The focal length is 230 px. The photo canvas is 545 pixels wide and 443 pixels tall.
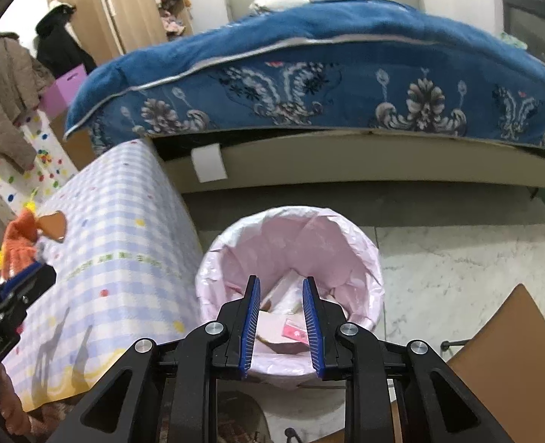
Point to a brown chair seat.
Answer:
[505, 356]

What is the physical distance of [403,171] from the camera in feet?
1.803

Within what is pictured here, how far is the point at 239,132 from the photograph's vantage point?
20.58 inches

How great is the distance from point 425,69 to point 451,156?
0.274m

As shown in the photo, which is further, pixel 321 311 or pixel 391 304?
pixel 391 304

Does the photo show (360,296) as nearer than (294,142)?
Yes

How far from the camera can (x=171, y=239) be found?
345 millimetres

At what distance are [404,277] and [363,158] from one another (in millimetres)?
330

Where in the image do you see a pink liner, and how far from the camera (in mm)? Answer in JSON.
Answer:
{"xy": [316, 235], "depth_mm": 404}

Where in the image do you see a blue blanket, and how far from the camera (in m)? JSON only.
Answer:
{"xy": [316, 63], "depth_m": 0.351}

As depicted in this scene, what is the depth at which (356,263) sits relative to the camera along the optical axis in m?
0.339

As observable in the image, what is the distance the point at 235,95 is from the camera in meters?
0.422

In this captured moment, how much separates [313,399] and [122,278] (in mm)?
458

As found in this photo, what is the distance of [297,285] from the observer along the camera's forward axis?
19.60 inches

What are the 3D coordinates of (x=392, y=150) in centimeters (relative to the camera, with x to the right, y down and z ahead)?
(29.3, -17.7, 50.5)

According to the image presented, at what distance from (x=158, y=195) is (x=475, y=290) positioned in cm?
81.3

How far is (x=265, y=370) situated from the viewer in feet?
0.783

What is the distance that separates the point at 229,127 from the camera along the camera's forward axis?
49.2 centimetres

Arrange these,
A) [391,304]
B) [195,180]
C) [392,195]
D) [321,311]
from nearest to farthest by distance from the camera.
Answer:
[321,311]
[391,304]
[195,180]
[392,195]

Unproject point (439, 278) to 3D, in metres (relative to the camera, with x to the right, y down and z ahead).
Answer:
(0.452, 0.153, 0.503)
